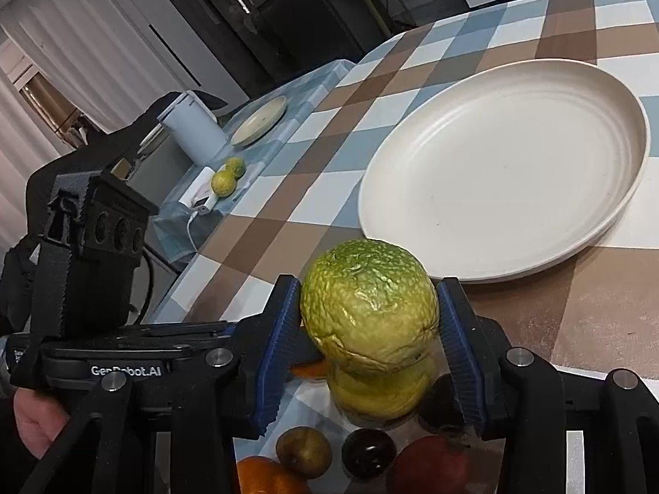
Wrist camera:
Out of the yellow-green fruit located at (368, 301) and the red tomato located at (428, 473), the wider one in real life is the yellow-green fruit.
The red tomato located at (428, 473) is the target; the vertical direction the white plate located at (262, 120) needs to travel in the image is down.
In image terms, the vertical direction the red tomato located at (428, 473) must move to reach the yellow-green fruit located at (368, 301) is up.
the white plate located at (262, 120) is the destination; in depth from the camera, the red tomato located at (428, 473) goes farther
Carrying the white plate located at (262, 120) to the red tomato located at (428, 473) means a horizontal move to the right in the frame.
In this photo, the way the yellow-green fruit located at (368, 301) must go, left or right, to reach the white plate located at (262, 120) is left.
In terms of distance from the viewer, the yellow-green fruit located at (368, 301) is, compared with the white plate located at (262, 120), closer.
